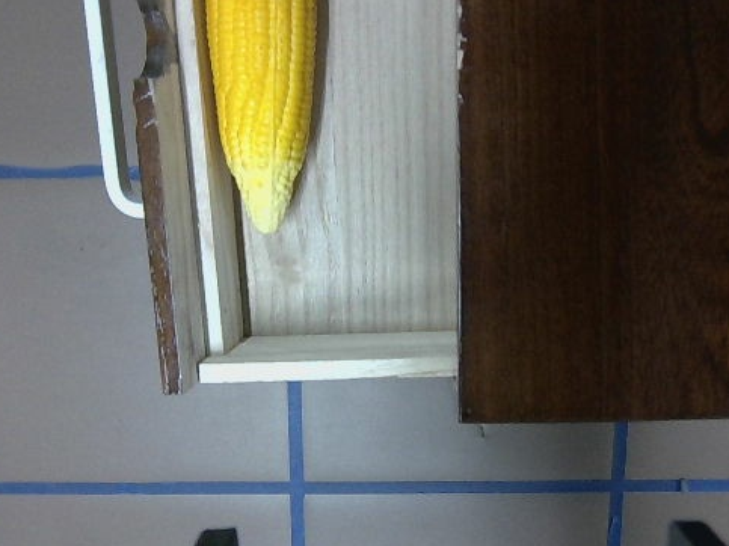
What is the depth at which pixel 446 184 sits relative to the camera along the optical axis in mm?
375

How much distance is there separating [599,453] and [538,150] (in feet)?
1.05

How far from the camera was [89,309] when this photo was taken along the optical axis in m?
0.52

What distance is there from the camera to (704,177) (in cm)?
27.5

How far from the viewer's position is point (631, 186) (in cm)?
27.7

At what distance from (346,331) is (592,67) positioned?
19.1cm

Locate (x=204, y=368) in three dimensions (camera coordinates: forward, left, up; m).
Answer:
(0.343, 0.078, -0.047)

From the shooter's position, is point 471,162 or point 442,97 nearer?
point 471,162

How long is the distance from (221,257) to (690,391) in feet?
0.75

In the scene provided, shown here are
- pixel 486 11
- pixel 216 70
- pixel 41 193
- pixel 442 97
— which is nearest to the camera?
pixel 486 11

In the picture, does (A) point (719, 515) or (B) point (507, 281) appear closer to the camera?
(B) point (507, 281)

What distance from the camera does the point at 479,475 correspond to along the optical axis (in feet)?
1.71

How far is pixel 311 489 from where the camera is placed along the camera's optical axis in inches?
20.87

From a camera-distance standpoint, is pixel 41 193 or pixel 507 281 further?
pixel 41 193

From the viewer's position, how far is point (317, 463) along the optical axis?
0.53 meters

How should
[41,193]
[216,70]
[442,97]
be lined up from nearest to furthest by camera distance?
[216,70] < [442,97] < [41,193]

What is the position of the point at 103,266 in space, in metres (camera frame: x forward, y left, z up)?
(0.513, 0.188, 0.005)

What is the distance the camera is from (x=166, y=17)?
31.9 centimetres

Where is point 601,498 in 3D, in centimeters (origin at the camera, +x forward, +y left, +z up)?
(52.0, -18.0, -17.2)

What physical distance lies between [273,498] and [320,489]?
3.7cm

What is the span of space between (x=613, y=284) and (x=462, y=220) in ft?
0.22

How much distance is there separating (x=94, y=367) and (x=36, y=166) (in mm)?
150

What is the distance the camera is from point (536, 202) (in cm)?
27.9
